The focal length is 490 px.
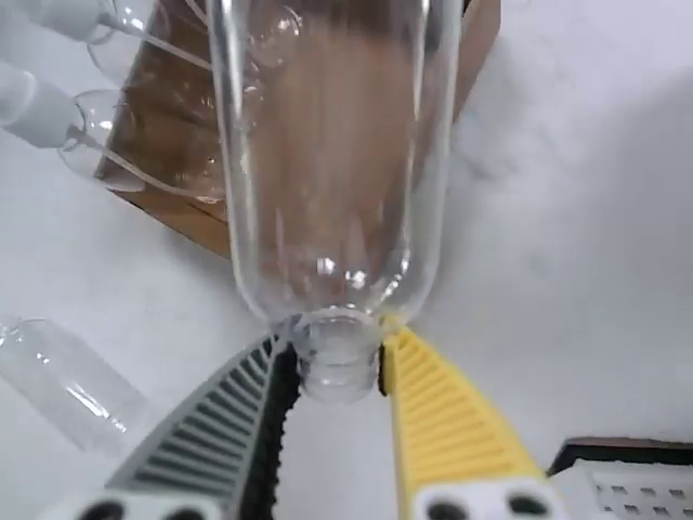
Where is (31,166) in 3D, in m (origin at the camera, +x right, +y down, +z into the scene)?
(-0.222, -0.066, 0.345)

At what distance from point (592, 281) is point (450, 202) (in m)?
0.08

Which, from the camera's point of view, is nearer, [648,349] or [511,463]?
[511,463]

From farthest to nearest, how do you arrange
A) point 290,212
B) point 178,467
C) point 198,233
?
point 198,233 > point 290,212 > point 178,467

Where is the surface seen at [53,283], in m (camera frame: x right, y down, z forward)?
(-0.199, 0.015, 0.332)

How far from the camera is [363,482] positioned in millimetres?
256

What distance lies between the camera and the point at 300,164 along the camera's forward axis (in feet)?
0.33

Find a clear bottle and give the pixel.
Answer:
[331, 163]

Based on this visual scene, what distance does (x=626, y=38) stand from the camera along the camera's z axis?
0.23 meters

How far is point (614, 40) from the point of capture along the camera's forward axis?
0.760 feet

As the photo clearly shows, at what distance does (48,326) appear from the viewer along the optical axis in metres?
0.33

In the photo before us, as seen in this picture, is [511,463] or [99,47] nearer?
[511,463]

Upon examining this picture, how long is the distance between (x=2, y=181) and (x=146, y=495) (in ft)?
1.20

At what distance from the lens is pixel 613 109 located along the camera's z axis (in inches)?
9.06

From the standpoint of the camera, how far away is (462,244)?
24.8 centimetres

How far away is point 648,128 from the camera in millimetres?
225

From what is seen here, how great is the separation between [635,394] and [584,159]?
11.0 centimetres

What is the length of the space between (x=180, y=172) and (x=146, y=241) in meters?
0.07
